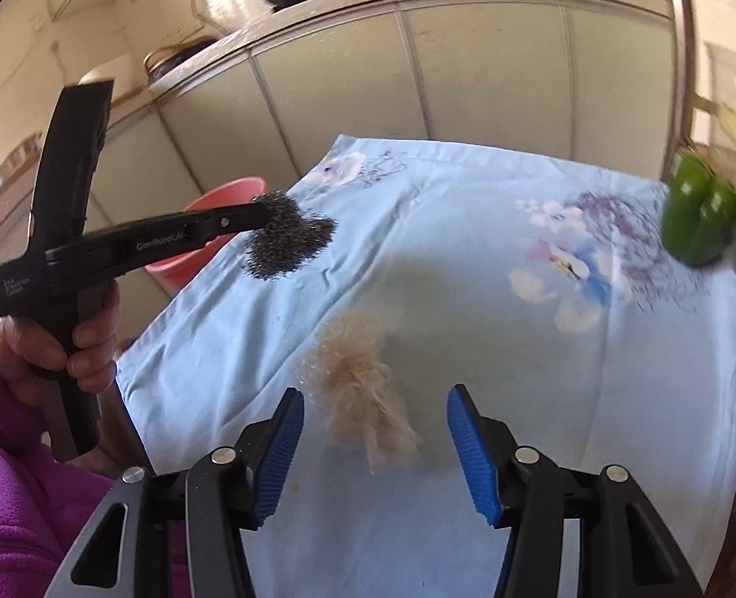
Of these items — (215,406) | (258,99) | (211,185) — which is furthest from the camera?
(211,185)

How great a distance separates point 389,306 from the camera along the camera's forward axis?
0.237 meters

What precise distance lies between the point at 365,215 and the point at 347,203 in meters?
0.042

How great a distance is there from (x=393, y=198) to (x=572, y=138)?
0.693 m

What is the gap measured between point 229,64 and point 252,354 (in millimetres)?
843

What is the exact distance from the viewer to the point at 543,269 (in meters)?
0.220

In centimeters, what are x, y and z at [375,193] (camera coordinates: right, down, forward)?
(0.8, -11.7, 34.8)

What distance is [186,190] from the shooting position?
3.012ft

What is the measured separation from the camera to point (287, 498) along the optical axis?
15.5 centimetres

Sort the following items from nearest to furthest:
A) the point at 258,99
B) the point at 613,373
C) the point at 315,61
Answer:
the point at 613,373 < the point at 315,61 < the point at 258,99

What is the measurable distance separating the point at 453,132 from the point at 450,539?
0.846 metres

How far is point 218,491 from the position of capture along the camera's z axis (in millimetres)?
60

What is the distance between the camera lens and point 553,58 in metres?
0.518

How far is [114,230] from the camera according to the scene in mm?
108

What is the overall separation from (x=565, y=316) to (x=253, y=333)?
0.770 feet

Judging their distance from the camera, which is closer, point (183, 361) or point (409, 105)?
point (183, 361)

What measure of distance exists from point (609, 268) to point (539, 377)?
0.116 m

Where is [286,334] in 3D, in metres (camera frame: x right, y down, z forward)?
(-0.063, 0.027, 0.244)

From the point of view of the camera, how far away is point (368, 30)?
569 mm

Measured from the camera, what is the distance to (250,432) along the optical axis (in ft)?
0.286

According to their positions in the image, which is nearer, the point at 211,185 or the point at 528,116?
the point at 528,116

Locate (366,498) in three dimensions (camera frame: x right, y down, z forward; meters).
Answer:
(-0.001, 0.104, 0.147)
